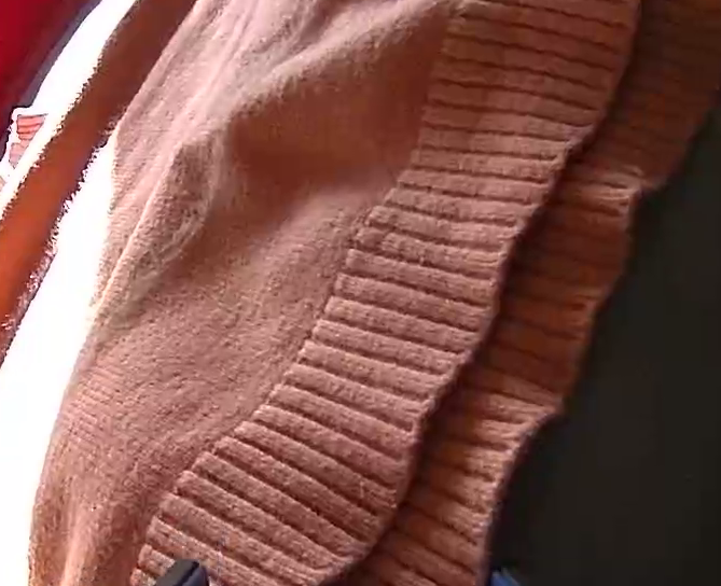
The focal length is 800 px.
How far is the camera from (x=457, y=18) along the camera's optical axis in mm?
215

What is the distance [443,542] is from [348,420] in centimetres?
3.8

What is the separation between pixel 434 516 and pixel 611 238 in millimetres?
71

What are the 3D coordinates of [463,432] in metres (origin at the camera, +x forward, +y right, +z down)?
(0.164, 0.021, 0.029)

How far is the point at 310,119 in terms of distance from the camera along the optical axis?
0.786 feet

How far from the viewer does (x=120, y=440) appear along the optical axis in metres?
0.207

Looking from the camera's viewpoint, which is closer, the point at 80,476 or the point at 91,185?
the point at 80,476

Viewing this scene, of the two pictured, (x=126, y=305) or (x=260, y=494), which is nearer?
(x=260, y=494)

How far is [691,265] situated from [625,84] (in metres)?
0.053

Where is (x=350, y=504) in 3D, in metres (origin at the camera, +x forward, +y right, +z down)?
(0.167, -0.002, 0.045)

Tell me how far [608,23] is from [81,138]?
32.1cm

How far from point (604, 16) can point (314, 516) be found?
0.460 feet

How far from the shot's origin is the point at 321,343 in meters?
0.199

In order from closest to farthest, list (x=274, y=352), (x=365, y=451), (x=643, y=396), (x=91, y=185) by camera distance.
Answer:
1. (x=643, y=396)
2. (x=365, y=451)
3. (x=274, y=352)
4. (x=91, y=185)

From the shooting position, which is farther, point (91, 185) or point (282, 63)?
point (91, 185)

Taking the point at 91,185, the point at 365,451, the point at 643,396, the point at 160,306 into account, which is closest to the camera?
the point at 643,396

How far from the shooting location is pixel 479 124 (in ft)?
0.670

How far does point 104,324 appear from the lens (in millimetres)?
251

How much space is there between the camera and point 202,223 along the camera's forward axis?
0.839 feet

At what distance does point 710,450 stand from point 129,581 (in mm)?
135

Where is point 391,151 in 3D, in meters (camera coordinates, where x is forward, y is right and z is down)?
(0.224, 0.009, -0.040)

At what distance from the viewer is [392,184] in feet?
0.713

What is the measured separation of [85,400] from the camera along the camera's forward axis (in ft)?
0.755
